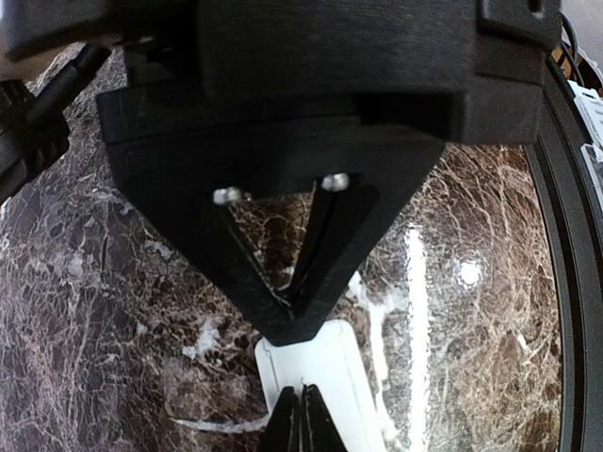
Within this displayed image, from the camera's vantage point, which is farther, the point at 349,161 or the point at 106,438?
the point at 106,438

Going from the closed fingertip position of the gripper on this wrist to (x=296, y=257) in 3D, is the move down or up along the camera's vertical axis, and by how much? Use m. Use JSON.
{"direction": "up", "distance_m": 0.041}

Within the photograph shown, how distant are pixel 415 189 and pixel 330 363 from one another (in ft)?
0.23

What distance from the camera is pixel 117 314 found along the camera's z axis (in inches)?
5.08

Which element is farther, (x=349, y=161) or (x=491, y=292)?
(x=491, y=292)

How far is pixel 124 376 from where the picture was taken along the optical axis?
11.9 centimetres

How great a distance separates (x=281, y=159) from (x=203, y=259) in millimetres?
30

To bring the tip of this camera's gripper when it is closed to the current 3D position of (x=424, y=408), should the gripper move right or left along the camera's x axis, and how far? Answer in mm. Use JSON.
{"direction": "right", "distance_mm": 51}

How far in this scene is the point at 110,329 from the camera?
0.415 feet

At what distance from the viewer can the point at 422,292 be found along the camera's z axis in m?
0.13

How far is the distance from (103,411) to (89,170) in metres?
0.13

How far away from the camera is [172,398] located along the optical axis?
0.378ft

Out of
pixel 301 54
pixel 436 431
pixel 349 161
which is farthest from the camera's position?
pixel 436 431

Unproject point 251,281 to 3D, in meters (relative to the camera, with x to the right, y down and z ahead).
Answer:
(-0.011, 0.014, 0.081)

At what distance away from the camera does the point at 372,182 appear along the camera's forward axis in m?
0.06

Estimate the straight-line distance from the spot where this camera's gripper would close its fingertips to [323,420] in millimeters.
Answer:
24

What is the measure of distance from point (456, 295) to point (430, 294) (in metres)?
0.01

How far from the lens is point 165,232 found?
0.06 meters

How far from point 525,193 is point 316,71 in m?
0.17

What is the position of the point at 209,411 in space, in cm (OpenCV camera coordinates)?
(-3.4, 7.4, 11.3)

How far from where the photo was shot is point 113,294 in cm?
13.3

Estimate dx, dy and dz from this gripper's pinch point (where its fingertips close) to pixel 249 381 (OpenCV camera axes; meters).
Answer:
(-0.020, 0.008, 0.026)

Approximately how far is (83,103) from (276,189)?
0.21 metres

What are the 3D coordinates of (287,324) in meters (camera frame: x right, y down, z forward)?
(-0.002, 0.030, 0.097)

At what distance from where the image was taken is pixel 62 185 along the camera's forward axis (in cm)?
15.7

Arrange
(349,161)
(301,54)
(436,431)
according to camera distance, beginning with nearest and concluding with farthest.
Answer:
1. (301,54)
2. (349,161)
3. (436,431)

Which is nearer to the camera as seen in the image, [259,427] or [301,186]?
[301,186]
